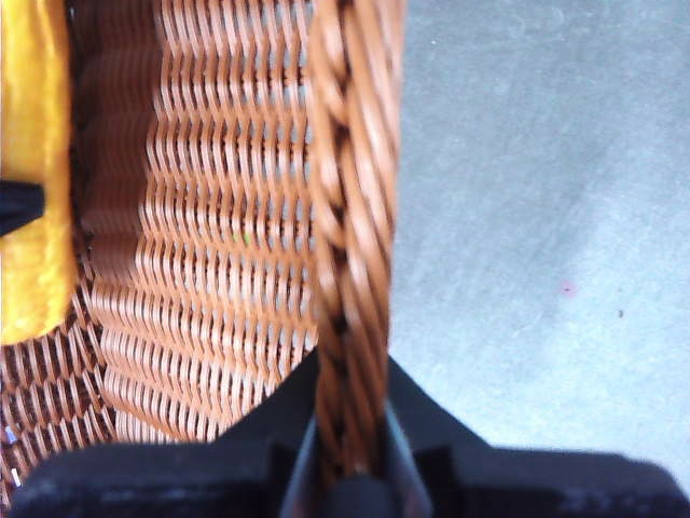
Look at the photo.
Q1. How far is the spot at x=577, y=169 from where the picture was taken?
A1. 32.1 cm

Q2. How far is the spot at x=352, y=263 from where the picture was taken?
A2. 8.6 cm

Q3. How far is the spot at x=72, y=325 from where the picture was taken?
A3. 23.1 cm

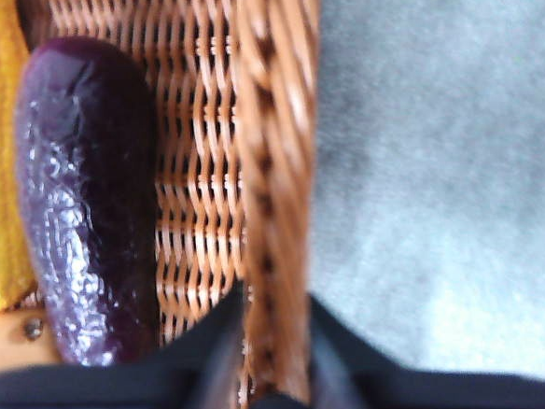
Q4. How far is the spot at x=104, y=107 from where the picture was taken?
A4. 11.5 cm

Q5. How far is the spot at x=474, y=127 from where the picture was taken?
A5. 12.3 cm

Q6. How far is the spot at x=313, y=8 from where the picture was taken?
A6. 8.0 cm

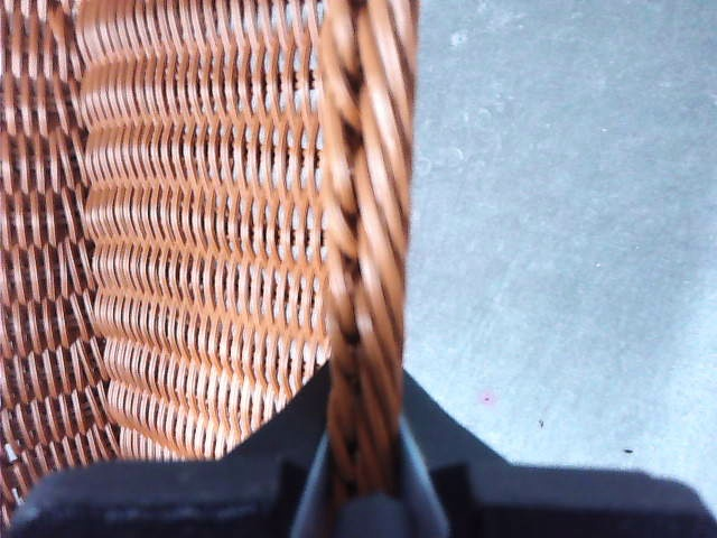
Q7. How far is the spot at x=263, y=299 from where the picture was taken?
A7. 18.7 cm

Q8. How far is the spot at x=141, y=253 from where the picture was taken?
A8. 21.9 cm

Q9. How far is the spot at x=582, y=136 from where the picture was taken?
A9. 35.1 cm

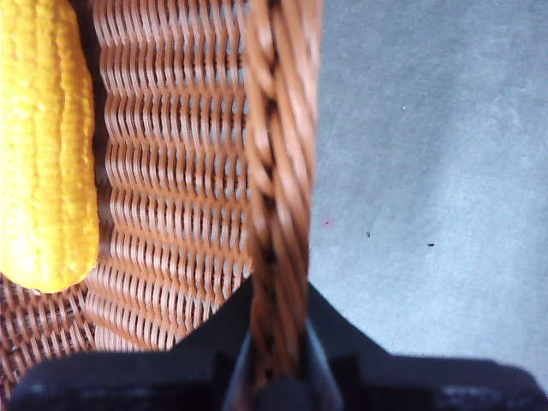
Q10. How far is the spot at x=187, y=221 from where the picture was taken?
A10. 18.6 cm

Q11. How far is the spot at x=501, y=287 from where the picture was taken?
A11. 33.4 cm

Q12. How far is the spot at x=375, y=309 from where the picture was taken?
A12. 34.5 cm

